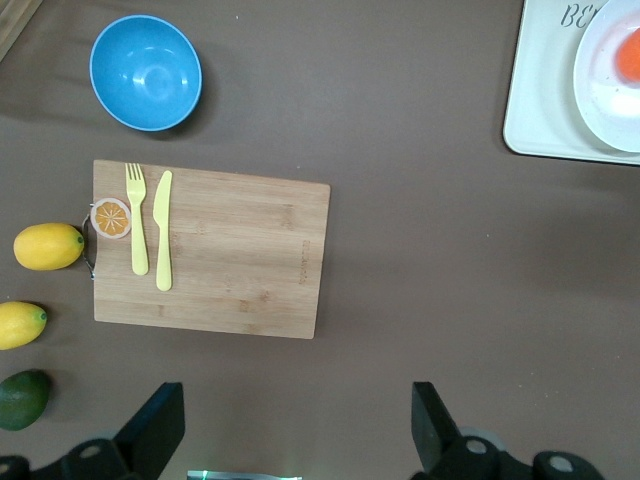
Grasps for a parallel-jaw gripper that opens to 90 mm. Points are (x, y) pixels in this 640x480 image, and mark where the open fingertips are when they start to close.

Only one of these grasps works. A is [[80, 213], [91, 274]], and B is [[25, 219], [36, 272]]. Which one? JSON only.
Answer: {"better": "B", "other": "slips"}

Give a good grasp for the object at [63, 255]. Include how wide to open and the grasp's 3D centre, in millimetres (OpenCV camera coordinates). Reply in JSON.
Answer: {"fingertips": [[39, 216], [66, 273]], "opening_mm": 84, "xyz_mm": [-372, 2, 529]}

